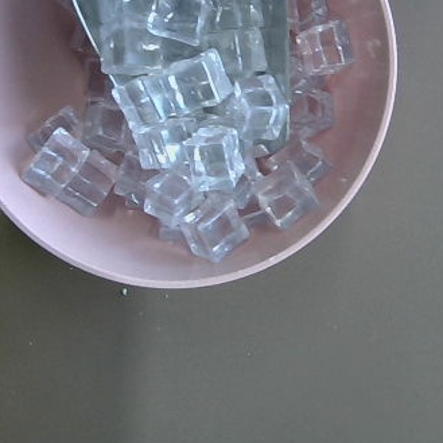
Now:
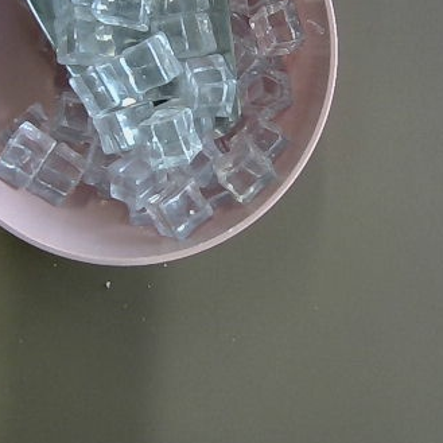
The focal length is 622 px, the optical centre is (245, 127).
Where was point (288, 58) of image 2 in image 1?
[332, 78]
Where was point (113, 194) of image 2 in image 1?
[146, 208]
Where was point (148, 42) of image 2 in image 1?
[202, 60]
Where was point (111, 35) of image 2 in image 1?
[157, 45]
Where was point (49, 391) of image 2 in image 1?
[57, 396]
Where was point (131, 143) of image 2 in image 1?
[172, 160]
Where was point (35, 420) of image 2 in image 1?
[41, 425]
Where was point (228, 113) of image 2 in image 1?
[274, 137]
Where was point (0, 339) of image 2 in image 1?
[10, 341]
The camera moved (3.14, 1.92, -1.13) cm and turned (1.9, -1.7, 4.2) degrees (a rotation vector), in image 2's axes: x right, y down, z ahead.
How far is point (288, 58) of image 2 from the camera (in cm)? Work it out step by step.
Match in image 1: (332, 78)
Lens distortion: small
Without the rotation = (332, 78) rotated by (-1.9, 1.7, -4.2) degrees = (348, 92)
Disparity in x = 348 - 288 = 60 px
Pixels from centre = 348 - 245 = 103 px
Depth = (focal length * move right - pixels from centre * move ahead) / disparity = (622 * 3.14 - 103 * (-1.13)) / 60 = (1953.08 - (-116.39)) / 60 = 2069.47 / 60 = 34.5 cm
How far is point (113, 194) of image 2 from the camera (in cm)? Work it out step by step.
Match in image 1: (146, 208)
Lens distortion: small
Without the rotation = (146, 208) rotated by (-1.9, 1.7, -4.2) degrees = (171, 235)
Disparity in x = 171 - 113 = 58 px
Pixels from centre = 171 - 245 = -74 px
Depth = (focal length * move right - pixels from centre * move ahead) / disparity = (622 * 3.14 - (-74) * (-1.13)) / 58 = (1953.08 - 83.62) / 58 = 1869.46 / 58 = 32.2 cm
